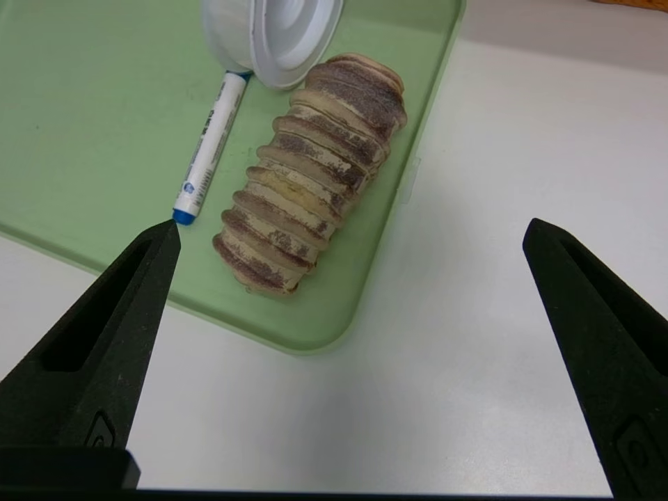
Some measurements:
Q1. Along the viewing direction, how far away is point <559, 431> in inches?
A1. 9.6

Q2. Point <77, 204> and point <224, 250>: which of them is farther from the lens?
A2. point <77, 204>

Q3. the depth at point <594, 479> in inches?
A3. 9.4

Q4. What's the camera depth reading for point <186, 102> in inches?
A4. 12.7

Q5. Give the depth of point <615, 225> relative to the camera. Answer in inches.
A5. 10.3

